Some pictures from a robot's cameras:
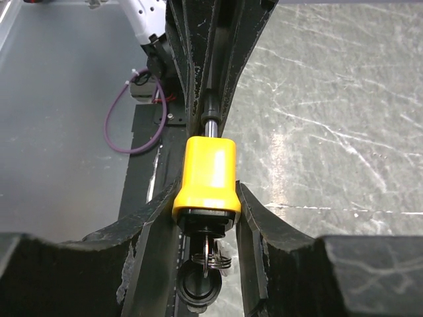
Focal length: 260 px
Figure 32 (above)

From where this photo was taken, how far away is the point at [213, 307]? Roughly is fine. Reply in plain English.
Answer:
The photo places the point at [213, 307] at a depth of 0.40 m.
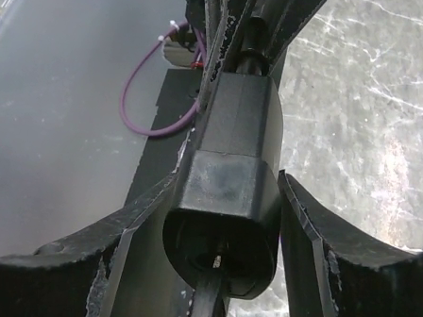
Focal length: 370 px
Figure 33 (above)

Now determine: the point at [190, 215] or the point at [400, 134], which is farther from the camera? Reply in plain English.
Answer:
In terms of distance to the camera, between the point at [190, 215] and the point at [400, 134] the larger belongs to the point at [400, 134].
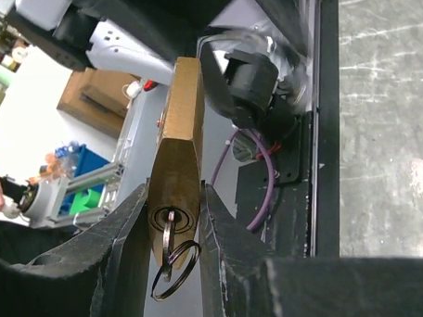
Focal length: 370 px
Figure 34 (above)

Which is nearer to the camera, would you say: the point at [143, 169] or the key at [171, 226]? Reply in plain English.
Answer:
From the camera's viewpoint, the closer of the point at [143, 169] and the key at [171, 226] is the key at [171, 226].
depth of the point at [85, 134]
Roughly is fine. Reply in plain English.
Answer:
The distance from the camera to the point at [85, 134] is 2.54 m.
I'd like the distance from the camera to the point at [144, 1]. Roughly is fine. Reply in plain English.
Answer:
The depth at the point at [144, 1] is 0.21 m.
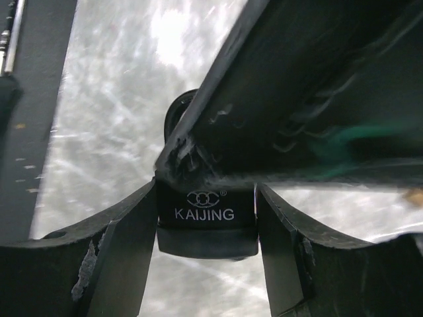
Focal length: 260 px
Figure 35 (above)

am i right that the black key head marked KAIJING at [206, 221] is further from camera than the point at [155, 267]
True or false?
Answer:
false
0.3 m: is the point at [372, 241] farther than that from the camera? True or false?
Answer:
true
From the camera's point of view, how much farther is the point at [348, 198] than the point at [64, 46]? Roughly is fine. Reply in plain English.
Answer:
Behind the point at [64, 46], at a greater camera distance, sits the point at [348, 198], by 0.16 m.
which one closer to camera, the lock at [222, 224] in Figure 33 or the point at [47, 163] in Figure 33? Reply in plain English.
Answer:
Checking the lock at [222, 224] in Figure 33 against the point at [47, 163] in Figure 33, the one with less depth is the lock at [222, 224] in Figure 33.
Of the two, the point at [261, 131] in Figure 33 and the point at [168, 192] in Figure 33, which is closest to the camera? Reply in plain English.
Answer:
In the depth comparison of the point at [261, 131] in Figure 33 and the point at [168, 192] in Figure 33, the closer one is the point at [261, 131] in Figure 33.
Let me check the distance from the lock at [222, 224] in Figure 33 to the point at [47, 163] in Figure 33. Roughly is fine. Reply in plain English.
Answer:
The Euclidean distance from the lock at [222, 224] in Figure 33 to the point at [47, 163] in Figure 33 measures 0.51 m.
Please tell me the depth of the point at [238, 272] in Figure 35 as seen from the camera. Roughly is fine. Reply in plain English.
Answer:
The distance between the camera and the point at [238, 272] in Figure 35 comes out to 0.30 m.
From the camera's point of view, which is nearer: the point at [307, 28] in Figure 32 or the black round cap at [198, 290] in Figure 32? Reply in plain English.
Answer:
Of the point at [307, 28] in Figure 32 and the black round cap at [198, 290] in Figure 32, nearest the camera position is the black round cap at [198, 290] in Figure 32.
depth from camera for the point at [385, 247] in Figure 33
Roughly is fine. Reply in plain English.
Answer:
The point at [385, 247] in Figure 33 appears at a camera distance of 0.08 m.
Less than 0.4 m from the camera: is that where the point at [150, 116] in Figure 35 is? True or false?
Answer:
true
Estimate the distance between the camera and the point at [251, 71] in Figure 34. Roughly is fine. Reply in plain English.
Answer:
Measured from the camera, the point at [251, 71] in Figure 34 is 0.48 m away.
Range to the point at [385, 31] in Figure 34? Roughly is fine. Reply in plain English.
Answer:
The point at [385, 31] in Figure 34 appears at a camera distance of 0.53 m.
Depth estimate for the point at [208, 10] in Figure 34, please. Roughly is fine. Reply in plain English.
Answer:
The point at [208, 10] in Figure 34 sits 0.23 m from the camera.
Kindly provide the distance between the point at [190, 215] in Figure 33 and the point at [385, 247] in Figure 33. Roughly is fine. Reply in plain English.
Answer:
Taking depth into account, the point at [190, 215] in Figure 33 and the point at [385, 247] in Figure 33 are 0.04 m apart.
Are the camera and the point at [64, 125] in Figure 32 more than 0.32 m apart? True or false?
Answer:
true
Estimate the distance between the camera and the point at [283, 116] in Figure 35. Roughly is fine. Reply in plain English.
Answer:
The distance between the camera and the point at [283, 116] in Figure 35 comes out to 0.06 m.
